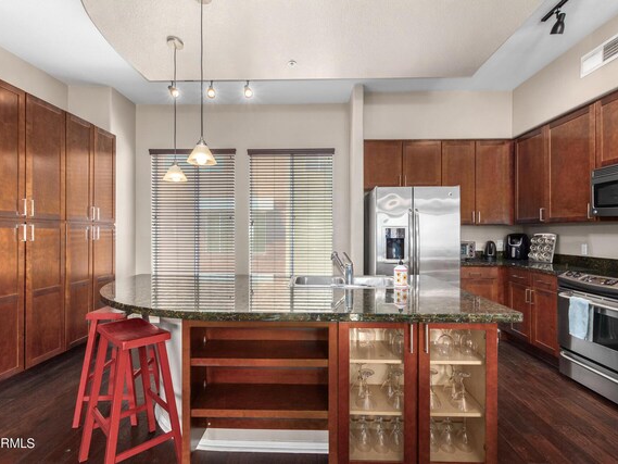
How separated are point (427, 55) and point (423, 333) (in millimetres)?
2140

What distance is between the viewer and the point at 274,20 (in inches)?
87.0

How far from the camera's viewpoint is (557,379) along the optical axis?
9.80ft

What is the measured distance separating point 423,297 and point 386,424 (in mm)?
709

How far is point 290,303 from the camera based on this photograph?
1.73 m

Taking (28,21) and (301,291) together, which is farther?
(28,21)

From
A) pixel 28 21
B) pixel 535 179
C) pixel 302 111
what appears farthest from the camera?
pixel 302 111

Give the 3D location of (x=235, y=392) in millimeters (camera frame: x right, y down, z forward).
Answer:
(-408, 889, 1875)

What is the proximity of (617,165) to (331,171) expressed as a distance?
283 centimetres

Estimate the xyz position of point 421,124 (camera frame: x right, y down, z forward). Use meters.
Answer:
(1.44, -1.37, 4.34)

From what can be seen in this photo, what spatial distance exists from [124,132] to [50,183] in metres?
1.50

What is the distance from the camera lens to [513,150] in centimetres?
426

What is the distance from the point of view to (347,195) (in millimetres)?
4531

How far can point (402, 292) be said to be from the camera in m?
2.03

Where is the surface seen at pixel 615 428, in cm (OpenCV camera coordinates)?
(202, 130, 226)

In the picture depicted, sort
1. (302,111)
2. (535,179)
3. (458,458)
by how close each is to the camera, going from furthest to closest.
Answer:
(302,111)
(535,179)
(458,458)

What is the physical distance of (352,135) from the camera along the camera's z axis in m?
4.19

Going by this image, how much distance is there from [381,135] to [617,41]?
2240mm

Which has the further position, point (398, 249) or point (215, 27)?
point (398, 249)

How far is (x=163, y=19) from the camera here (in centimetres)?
217

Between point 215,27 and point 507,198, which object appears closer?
point 215,27

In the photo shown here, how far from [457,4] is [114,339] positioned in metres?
2.72

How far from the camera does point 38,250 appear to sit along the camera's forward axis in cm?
294
